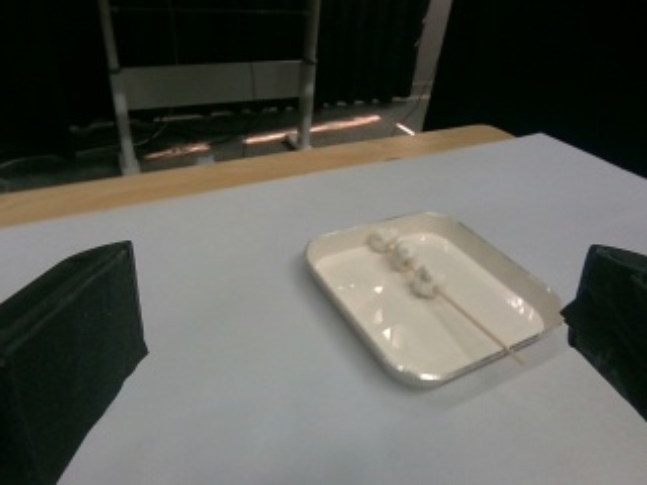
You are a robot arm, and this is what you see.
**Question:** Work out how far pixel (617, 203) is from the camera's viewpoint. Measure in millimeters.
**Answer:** 488

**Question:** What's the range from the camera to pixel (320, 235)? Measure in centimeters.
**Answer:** 34.8

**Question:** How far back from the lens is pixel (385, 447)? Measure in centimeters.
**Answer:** 23.0

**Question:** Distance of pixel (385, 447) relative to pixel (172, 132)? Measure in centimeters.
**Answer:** 198.2

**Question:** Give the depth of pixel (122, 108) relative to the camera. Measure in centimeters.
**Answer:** 155.8

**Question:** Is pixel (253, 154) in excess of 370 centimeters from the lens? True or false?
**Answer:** False.

